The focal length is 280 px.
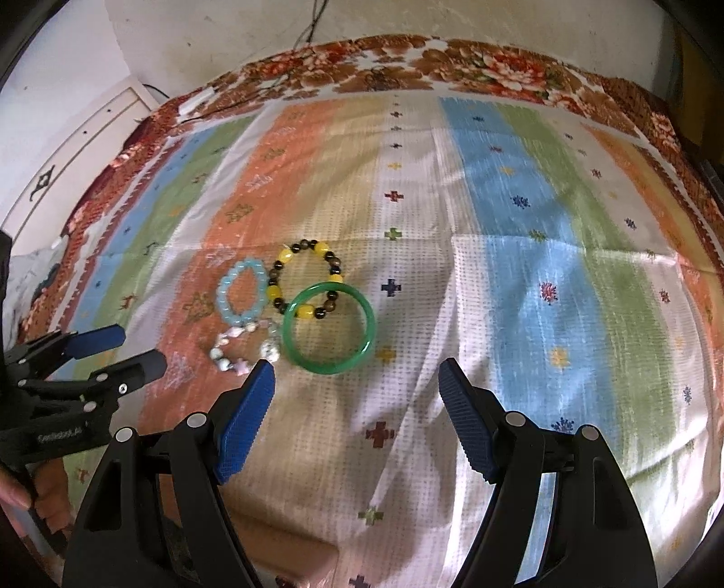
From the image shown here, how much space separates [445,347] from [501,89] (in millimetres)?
634

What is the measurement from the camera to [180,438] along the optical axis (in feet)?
0.20

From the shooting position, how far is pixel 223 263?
27.2cm

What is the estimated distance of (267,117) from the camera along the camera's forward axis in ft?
1.53

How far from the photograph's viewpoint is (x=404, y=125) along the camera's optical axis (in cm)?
36.9

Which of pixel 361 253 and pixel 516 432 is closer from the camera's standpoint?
pixel 516 432

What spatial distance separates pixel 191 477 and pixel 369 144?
0.40 m

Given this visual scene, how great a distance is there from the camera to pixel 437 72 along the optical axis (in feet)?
1.62

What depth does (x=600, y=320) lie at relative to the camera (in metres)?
0.18

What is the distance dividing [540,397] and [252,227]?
1.065ft

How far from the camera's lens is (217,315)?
23.8 centimetres

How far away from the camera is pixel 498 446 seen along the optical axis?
6.7 centimetres

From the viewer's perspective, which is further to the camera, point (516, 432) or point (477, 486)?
point (477, 486)

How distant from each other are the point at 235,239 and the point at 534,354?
0.31 m

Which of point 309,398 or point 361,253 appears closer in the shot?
point 309,398

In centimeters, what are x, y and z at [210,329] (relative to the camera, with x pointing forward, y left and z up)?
(23.2, 14.0, -3.0)

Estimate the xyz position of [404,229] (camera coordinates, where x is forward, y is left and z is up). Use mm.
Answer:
(254, -40, 62)

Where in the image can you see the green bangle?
(369, 326)
